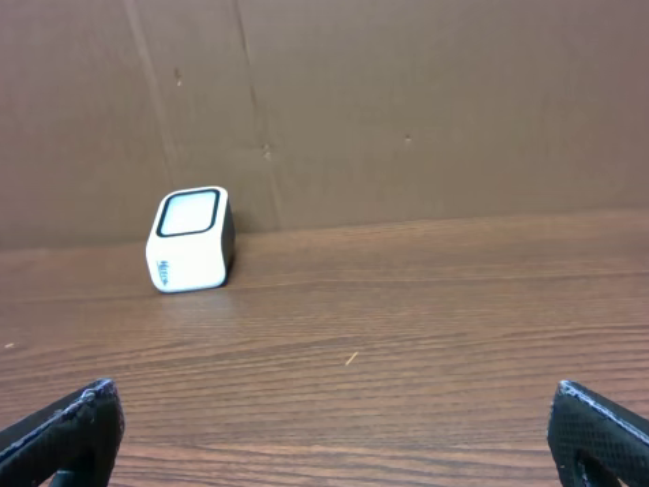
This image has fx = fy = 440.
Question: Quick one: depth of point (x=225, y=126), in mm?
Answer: 607

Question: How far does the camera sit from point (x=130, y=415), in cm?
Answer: 35.7

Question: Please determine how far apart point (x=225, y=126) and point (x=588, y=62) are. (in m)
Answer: 0.458

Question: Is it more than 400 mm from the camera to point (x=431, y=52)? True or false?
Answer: true

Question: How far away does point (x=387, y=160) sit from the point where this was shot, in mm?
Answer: 593

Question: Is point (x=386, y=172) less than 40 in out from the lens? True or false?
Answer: true

